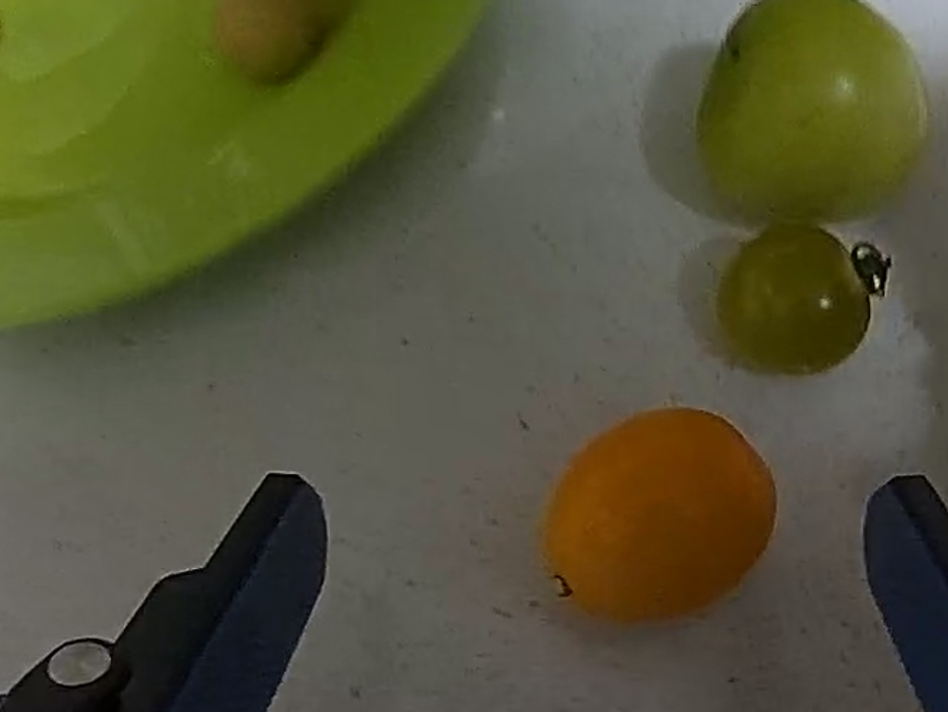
lens-to-fruit at [659, 515] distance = 12.6 centimeters
required jaw opening for the fruit at [659, 515] = 3.6 centimeters
the green plate at [105, 152] → the fruit at [659, 515] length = 14.9 centimeters
